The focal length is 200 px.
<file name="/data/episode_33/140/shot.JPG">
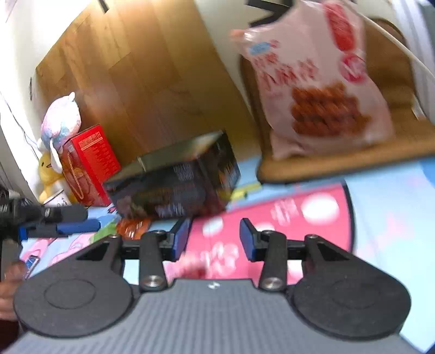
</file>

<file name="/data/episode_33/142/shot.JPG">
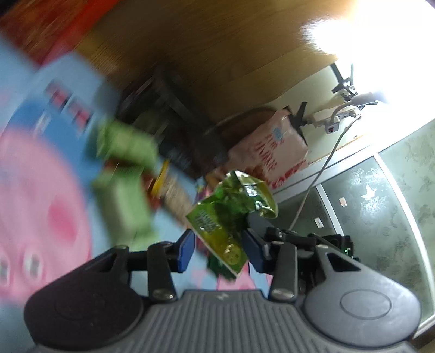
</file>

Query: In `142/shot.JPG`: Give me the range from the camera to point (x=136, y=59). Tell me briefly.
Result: It's roughly 0.284 m from the lens.
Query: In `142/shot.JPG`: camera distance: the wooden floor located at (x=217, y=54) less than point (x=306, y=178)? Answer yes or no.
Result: Yes.
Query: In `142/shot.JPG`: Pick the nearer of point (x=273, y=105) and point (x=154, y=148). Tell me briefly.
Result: Point (x=154, y=148), it seems.
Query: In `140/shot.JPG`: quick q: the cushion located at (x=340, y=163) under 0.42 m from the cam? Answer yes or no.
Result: Yes.
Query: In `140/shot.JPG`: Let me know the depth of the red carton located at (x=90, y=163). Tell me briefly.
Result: Its depth is about 0.413 m.
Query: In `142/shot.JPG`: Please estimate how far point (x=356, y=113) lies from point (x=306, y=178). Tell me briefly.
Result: Roughly 0.336 m in a straight line.
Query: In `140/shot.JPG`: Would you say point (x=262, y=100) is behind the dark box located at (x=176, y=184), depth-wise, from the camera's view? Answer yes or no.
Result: Yes.
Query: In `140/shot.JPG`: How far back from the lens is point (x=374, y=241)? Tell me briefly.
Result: Roughly 0.113 m.
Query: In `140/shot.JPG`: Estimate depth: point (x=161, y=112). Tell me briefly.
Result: 0.419 m, roughly.
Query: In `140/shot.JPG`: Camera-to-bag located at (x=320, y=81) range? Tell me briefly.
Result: Depth: 0.207 m.
